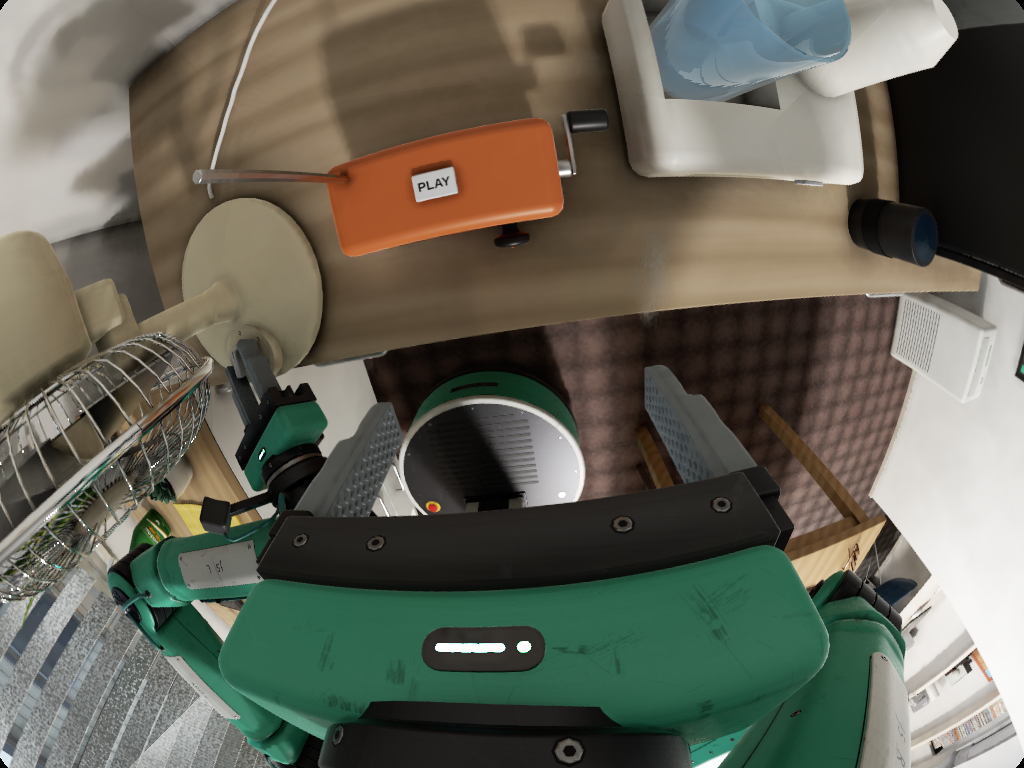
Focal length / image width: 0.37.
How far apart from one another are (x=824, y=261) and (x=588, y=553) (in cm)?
45.4

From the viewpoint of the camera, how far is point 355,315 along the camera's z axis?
363 millimetres

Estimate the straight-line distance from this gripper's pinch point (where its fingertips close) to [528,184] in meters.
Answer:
0.145

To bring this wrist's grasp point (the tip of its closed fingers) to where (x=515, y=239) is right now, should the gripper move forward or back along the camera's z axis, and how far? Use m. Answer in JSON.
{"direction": "forward", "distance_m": 0.113}

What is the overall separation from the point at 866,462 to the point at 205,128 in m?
2.705

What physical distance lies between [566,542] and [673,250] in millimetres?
335

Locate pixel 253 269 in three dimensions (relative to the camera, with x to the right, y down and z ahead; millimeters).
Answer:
(-258, -114, 309)

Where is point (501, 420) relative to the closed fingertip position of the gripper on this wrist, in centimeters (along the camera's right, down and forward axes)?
(-3.1, 9.0, 87.1)

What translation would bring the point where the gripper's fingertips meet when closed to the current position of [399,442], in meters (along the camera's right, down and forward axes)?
(-0.053, 0.017, 0.001)

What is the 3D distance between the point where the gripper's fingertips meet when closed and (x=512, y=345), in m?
1.068

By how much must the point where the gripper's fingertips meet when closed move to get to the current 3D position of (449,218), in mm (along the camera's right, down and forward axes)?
(-43, -116, 65)

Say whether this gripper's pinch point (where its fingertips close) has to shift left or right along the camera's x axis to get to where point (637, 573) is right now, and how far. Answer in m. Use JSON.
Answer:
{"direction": "right", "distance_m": 0.019}

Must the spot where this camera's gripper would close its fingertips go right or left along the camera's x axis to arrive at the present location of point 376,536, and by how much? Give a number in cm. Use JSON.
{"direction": "left", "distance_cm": 3.2}

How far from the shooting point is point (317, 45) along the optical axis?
234mm

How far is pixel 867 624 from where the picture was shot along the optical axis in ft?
0.361

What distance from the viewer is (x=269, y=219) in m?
0.300

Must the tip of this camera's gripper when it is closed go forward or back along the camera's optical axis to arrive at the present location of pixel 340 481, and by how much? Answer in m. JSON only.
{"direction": "back", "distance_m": 0.049}

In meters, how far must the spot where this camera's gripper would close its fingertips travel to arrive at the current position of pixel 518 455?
0.941

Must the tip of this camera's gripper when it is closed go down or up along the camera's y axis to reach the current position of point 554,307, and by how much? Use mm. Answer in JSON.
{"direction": "up", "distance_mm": 81}

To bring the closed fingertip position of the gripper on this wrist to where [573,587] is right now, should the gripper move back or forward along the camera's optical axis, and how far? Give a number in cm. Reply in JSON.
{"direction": "back", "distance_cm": 10.7}
